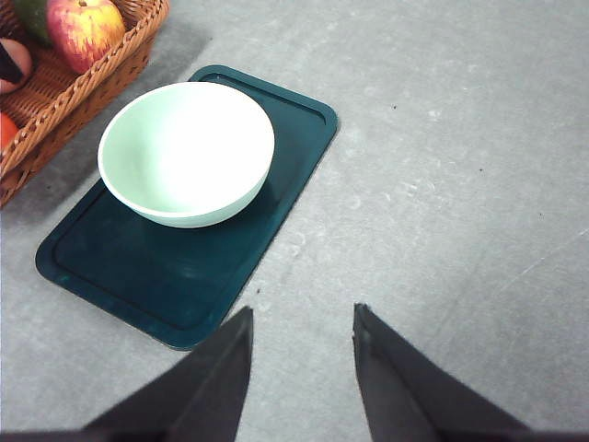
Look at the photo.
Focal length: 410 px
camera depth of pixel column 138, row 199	0.332 m
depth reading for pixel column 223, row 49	0.468 m
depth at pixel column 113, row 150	0.334 m
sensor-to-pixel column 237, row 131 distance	0.366 m
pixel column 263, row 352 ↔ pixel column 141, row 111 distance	0.219 m
